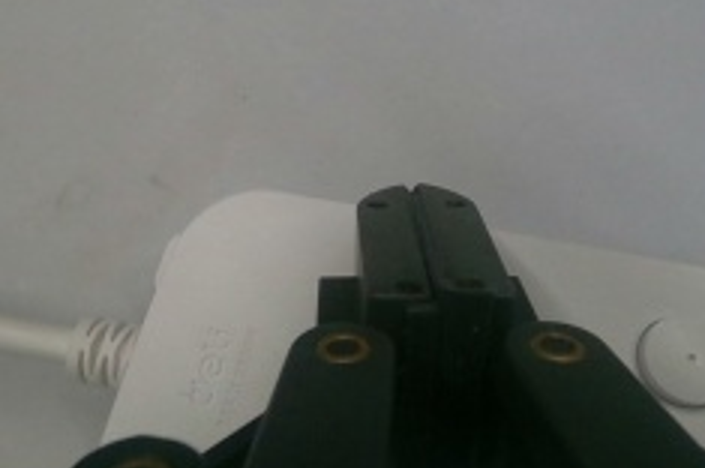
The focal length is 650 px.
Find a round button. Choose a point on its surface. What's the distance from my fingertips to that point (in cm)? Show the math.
Where the fingertips would meet: at (392, 254), depth: about 11.2 cm
Round button: at (688, 364), depth: about 10.2 cm
Forward = object depth - fingertip depth = 10.2 - 11.2 = -1.0 cm
Right of the fingertips: about 4.6 cm
Down from the fingertips: about 1.7 cm
Distance = sqrt(forward^2 + right^2 + down^2) = sqrt((-1.0)^2 + 4.6^2 + 1.7^2) = 5.0 cm
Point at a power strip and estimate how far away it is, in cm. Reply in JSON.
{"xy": [232, 307], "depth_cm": 11.2}
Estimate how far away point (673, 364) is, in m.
0.10
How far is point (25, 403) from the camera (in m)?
0.14
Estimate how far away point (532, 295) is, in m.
0.11
